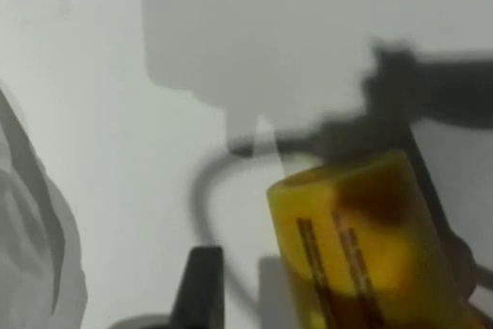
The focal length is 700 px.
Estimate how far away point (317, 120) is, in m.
0.20
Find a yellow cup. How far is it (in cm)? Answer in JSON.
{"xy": [390, 326], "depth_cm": 16.5}
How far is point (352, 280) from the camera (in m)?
0.17
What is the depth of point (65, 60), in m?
0.22
